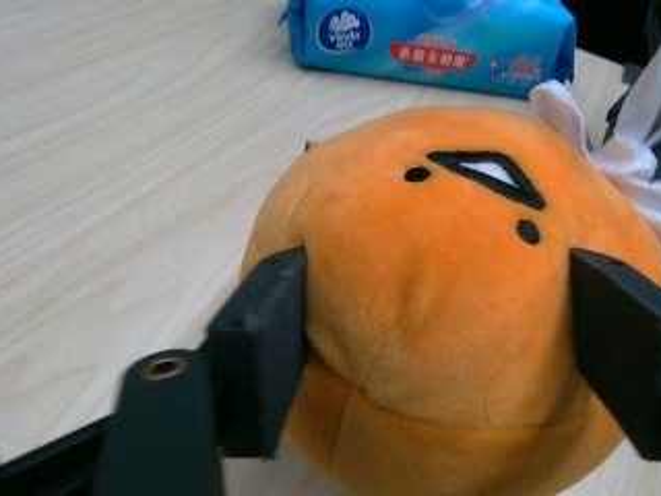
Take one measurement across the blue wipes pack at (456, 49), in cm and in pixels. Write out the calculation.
Real size ~ 19.9 cm
Endpoints: (292, 49), (575, 49)
Apparent size = 575 - 292 = 283 px
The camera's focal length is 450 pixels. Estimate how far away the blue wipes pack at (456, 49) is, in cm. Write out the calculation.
Distance = focal length * real size / apparent size = 450 * 19.9 / 283 = 31.6 cm
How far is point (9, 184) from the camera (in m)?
0.204
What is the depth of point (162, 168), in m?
0.228
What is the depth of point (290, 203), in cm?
10.3
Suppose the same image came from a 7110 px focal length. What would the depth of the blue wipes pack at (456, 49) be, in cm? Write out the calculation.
Distance = focal length * real size / apparent size = 7110 * 19.9 / 283 = 500.0 cm
